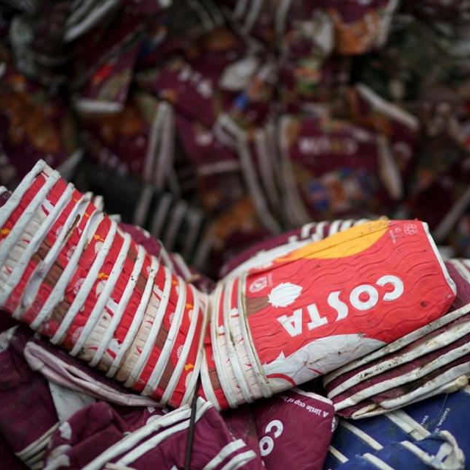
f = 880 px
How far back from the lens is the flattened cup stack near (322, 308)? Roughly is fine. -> In this image, the depth of the flattened cup stack near (322, 308) is roughly 46 centimeters.
